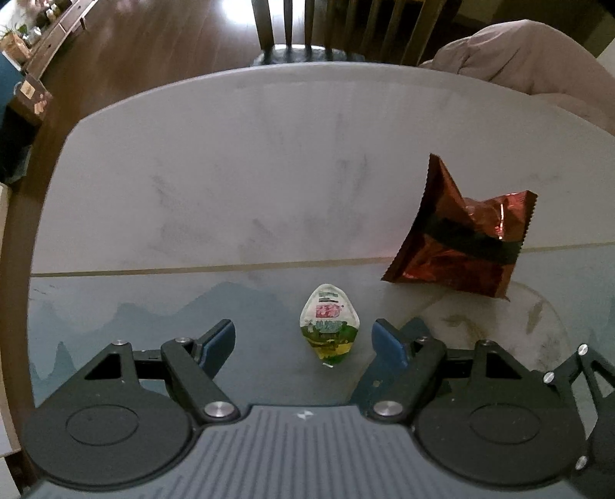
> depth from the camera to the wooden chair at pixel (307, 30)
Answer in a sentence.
The depth of the wooden chair at pixel (307, 30) is 22.7 inches.
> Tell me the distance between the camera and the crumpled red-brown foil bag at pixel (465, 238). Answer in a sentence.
From the lens, the crumpled red-brown foil bag at pixel (465, 238) is about 5.9 inches away.
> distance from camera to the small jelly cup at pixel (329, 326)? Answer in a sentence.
The small jelly cup at pixel (329, 326) sits 6.6 inches from the camera.
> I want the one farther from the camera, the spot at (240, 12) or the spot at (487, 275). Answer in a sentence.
Out of the spot at (240, 12) and the spot at (487, 275), the one further from the camera is the spot at (240, 12).
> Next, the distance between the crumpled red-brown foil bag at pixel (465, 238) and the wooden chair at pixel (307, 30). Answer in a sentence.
The crumpled red-brown foil bag at pixel (465, 238) and the wooden chair at pixel (307, 30) sit about 28.4 inches from each other.
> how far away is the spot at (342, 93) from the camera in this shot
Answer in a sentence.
From the viewpoint of this photo, the spot at (342, 93) is 8.7 inches away.
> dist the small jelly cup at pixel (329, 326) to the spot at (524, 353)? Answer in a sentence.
A string stretched from the small jelly cup at pixel (329, 326) to the spot at (524, 353) would measure 6.9 inches.
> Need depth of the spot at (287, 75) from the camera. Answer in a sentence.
The spot at (287, 75) lies at roughly 8.8 inches from the camera.
